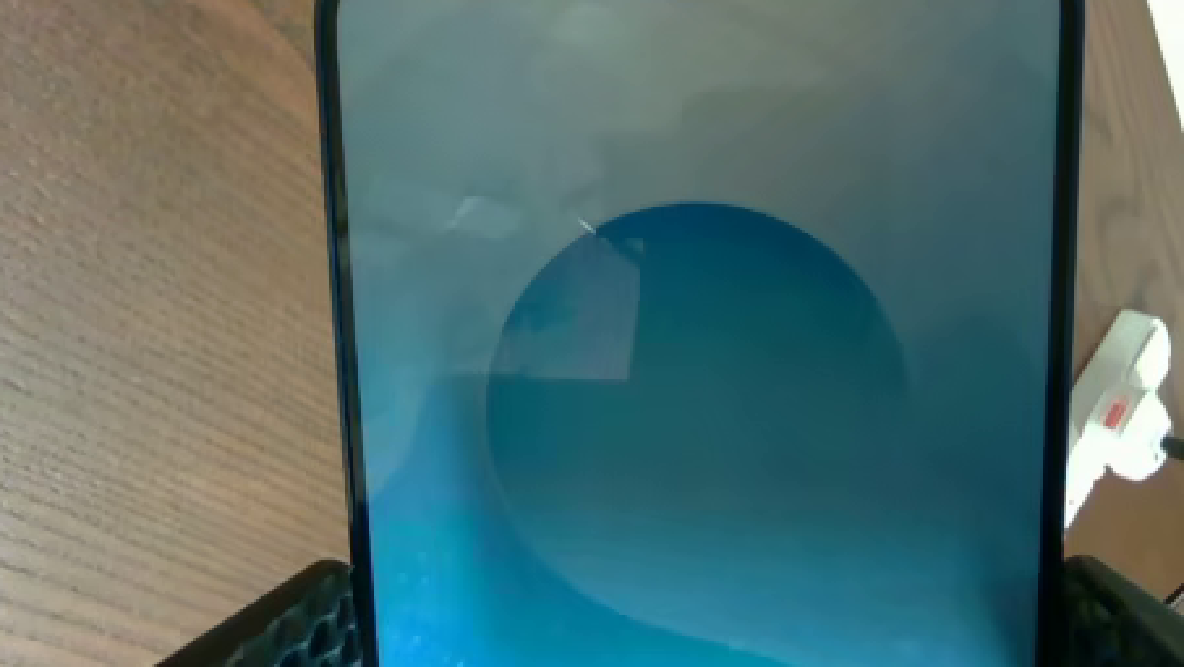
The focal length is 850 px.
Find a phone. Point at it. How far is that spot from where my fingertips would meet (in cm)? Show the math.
Where the fingertips would meet: at (679, 612), depth ≈ 9.5 cm
Phone: at (701, 126), depth ≈ 8.4 cm
Ahead = object depth − fingertip depth = 8.4 − 9.5 = -1.1 cm
Right of the fingertips ≈ 0.2 cm
Down from the fingertips ≈ -5.2 cm
Total distance = √(ahead² + right² + down²) = √((-1.1)² + 0.2² + (-5.2)²) = 5.3 cm
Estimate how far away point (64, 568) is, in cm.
23.1
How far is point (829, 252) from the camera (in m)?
0.085
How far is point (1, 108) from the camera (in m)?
0.194
